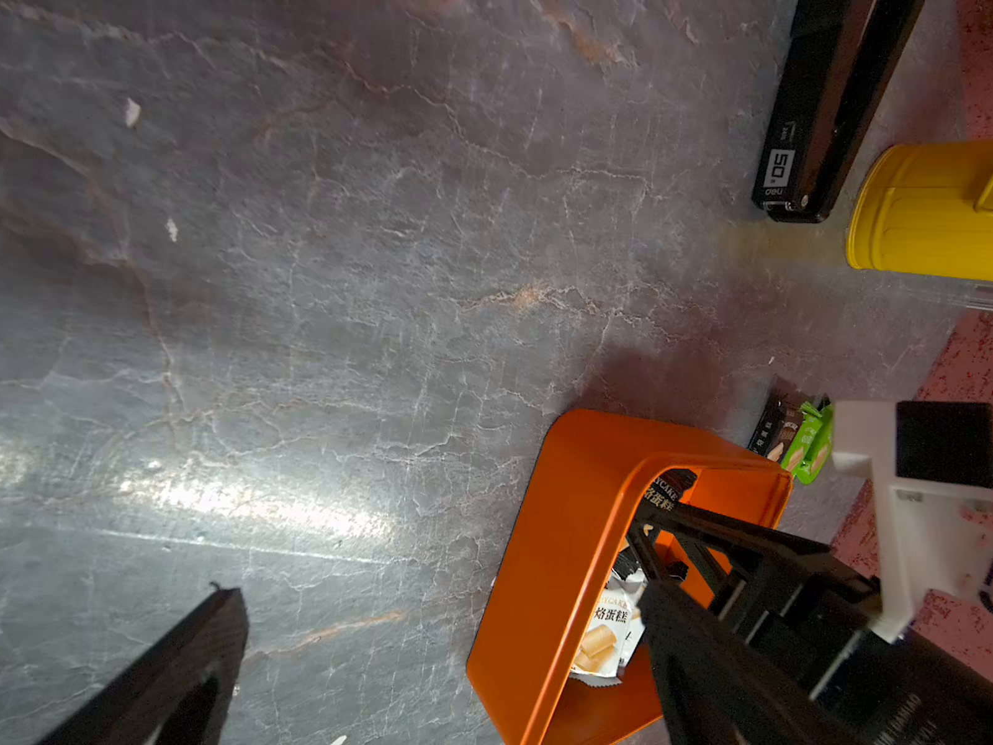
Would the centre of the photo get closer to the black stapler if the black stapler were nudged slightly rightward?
no
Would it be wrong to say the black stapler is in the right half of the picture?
no
